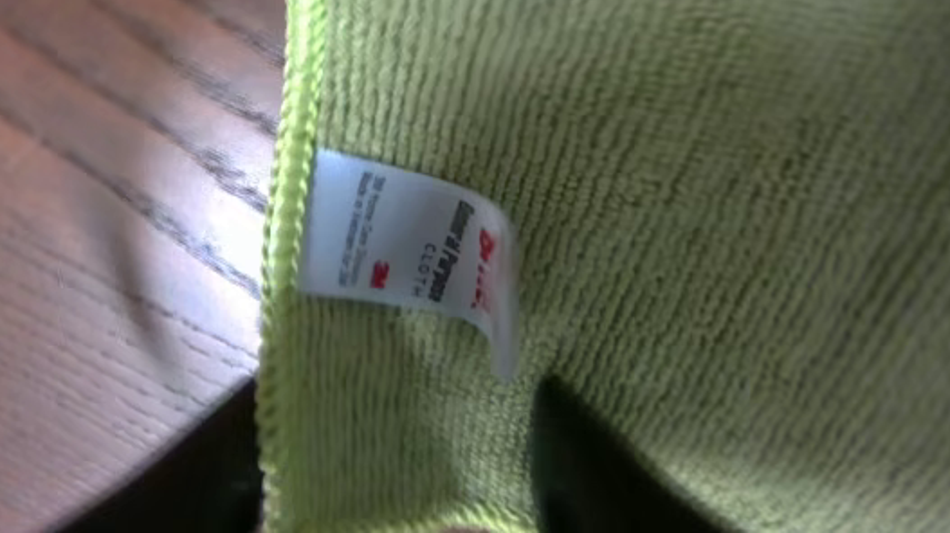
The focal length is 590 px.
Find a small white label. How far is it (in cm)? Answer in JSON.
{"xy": [410, 242], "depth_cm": 8.6}
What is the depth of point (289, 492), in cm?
9.3
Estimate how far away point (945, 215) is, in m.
0.07
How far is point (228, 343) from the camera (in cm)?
10.7
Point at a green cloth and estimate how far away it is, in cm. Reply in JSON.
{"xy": [669, 58], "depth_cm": 7.3}
